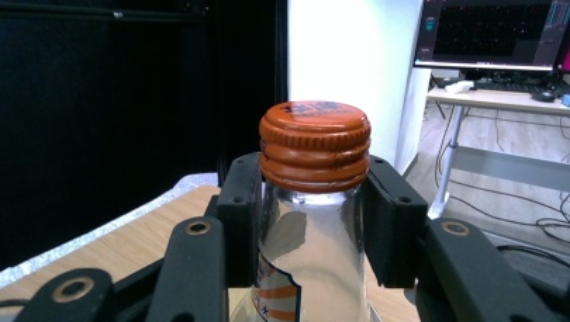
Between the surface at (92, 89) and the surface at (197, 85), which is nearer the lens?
the surface at (92, 89)
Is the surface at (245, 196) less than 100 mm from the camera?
yes
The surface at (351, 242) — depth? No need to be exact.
79 mm
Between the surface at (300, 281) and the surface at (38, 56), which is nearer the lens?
the surface at (300, 281)
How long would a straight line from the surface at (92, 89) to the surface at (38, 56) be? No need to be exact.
195 mm
